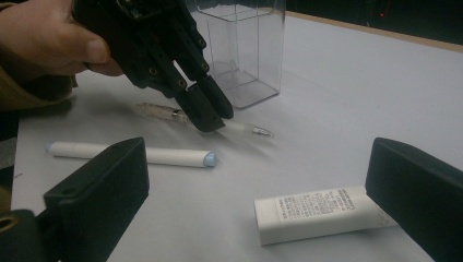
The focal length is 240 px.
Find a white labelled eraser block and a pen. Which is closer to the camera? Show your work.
White labelled eraser block: pixel (321, 213), depth ≈ 12.5 cm
Pen: pixel (246, 128), depth ≈ 20.1 cm
Comparison: 12.5 < 20.1
Answer: white labelled eraser block
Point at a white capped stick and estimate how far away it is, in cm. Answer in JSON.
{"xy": [177, 156], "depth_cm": 18.3}
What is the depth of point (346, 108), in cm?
23.5
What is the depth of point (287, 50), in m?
0.36
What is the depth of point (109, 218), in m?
0.06
